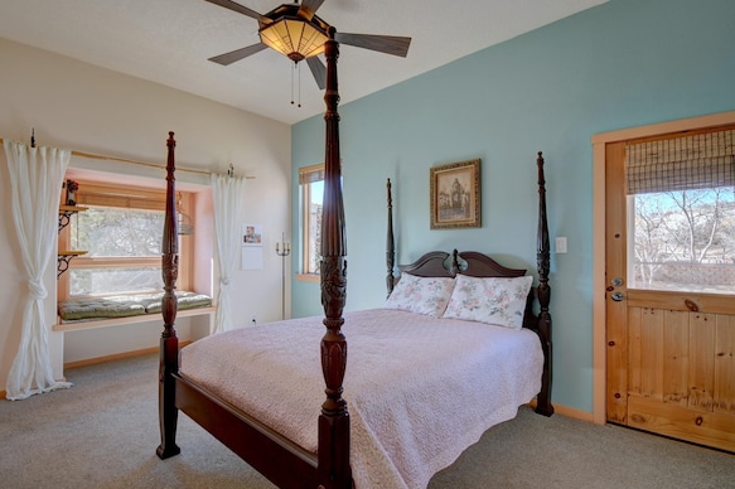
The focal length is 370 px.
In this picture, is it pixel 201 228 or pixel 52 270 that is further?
pixel 201 228

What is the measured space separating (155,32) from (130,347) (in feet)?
11.5

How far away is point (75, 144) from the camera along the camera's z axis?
3.56m

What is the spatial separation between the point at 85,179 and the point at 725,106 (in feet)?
18.4

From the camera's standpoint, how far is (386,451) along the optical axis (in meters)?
1.39

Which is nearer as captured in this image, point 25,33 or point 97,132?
point 25,33

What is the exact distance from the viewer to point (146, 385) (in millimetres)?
3479

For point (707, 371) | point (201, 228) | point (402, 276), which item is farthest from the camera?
point (201, 228)

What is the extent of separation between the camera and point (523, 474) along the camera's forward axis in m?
2.05

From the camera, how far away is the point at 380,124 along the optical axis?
13.8 feet

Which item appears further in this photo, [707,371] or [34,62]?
[34,62]

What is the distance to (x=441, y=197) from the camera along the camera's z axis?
11.8 ft

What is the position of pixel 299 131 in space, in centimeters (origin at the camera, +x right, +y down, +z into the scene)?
(-97, -160, 527)

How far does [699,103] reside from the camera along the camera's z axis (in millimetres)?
2344

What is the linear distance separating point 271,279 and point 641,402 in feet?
13.8

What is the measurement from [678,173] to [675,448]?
175cm

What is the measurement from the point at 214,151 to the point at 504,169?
341 cm

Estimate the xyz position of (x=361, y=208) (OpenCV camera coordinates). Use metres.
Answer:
(-0.07, -0.43, 4.40)

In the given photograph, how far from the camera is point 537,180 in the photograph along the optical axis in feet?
9.71

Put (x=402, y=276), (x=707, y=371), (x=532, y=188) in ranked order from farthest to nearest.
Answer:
1. (x=402, y=276)
2. (x=532, y=188)
3. (x=707, y=371)

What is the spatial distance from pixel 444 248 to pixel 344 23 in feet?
6.95

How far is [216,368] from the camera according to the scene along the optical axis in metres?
2.04

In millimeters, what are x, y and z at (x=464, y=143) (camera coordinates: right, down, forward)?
(909, -949, 3462)
